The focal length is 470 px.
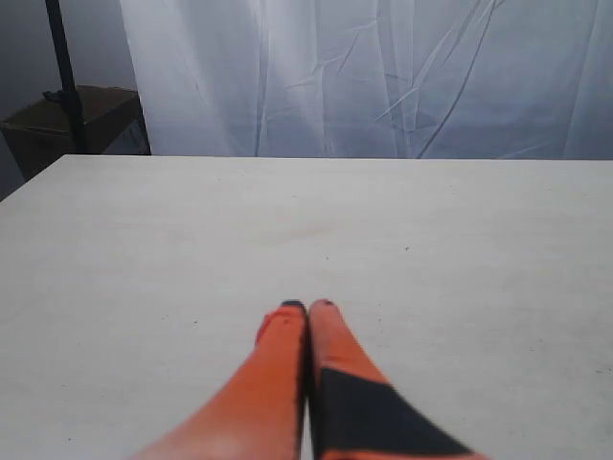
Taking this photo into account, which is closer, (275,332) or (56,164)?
(275,332)

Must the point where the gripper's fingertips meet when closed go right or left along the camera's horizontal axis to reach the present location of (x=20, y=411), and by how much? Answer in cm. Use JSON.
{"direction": "left", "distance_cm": 19.6}

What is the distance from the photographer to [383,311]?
0.403m

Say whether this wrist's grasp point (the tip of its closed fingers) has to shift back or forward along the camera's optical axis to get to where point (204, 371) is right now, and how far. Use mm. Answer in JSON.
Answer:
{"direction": "forward", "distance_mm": 232}

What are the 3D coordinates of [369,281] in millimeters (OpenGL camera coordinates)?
(60, -68, -439)

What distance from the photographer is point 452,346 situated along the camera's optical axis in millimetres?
368

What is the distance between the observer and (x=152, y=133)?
2.658 ft

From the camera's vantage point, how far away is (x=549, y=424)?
30.9cm

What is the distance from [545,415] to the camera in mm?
314

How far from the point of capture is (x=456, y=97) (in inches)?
30.48

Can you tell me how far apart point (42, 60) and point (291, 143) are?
0.511m

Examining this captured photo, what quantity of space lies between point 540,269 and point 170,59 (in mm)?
607

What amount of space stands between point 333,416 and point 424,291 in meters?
0.372

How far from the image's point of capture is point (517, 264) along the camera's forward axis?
1.502 ft

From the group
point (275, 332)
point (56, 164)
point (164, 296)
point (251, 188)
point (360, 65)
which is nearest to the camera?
point (275, 332)

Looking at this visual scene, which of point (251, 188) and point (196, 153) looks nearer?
point (251, 188)

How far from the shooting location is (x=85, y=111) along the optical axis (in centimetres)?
88.6

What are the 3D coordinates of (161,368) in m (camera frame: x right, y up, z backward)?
(-0.107, -0.119, -0.355)

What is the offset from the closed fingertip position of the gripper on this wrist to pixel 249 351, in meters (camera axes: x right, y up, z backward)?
(-0.045, -0.079, -0.247)

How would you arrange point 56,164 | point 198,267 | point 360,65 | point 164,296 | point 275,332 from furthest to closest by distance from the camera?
point 360,65 > point 56,164 > point 198,267 > point 164,296 > point 275,332

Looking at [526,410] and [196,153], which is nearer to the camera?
[526,410]

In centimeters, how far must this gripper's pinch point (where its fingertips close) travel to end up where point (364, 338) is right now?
27.0

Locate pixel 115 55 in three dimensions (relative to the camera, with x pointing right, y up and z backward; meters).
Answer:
(-0.371, 0.300, -0.930)

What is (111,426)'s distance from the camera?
0.313 metres

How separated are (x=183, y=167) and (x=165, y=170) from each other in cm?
2.5

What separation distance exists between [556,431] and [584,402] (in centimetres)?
3.6

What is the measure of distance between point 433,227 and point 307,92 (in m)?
0.364
